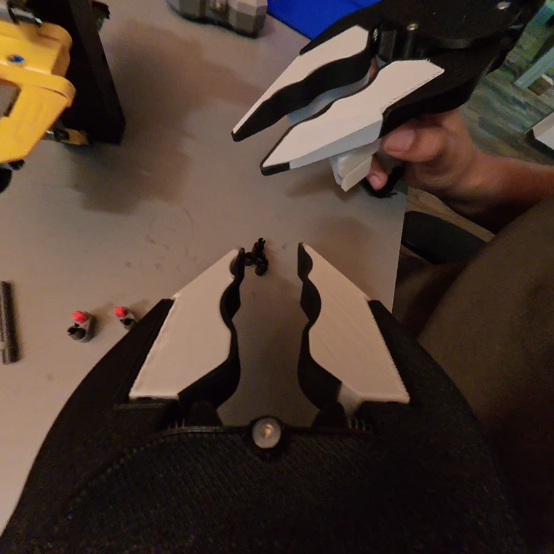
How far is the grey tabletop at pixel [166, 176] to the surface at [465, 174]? My estimate is 24.9 centimetres.
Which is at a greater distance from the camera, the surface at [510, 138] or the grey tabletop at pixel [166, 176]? The surface at [510, 138] is deeper.
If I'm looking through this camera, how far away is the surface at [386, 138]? The surface at [386, 138] sits about 16.1 centimetres away.
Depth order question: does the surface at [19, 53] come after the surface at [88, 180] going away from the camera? Nope.
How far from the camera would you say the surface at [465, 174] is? Estimated at 22.1 centimetres.
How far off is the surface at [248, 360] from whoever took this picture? It's 15.5 centimetres away.
